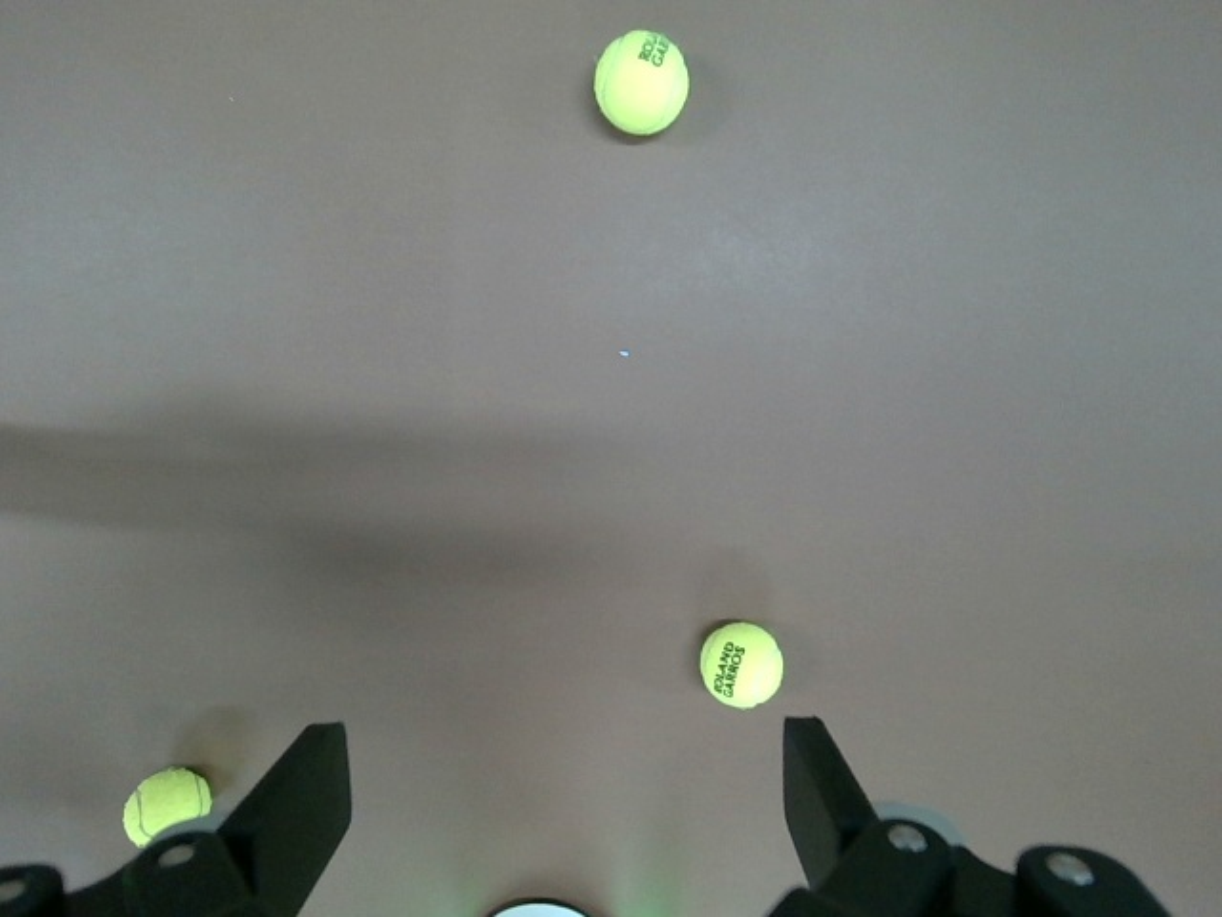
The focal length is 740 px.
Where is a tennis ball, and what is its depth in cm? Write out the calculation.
Location: (642, 71)
Opposite edges: (594, 83), (688, 83)
Size in the image = 688 − 594 = 94 px
Physical size ≈ 6.7 cm
Depth = focal length × physical size ÷ size in the image = 740 × 6.7 ÷ 94 = 52.7 cm
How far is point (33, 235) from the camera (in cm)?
59.1
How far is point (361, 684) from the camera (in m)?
0.66
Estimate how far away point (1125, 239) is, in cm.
58.6
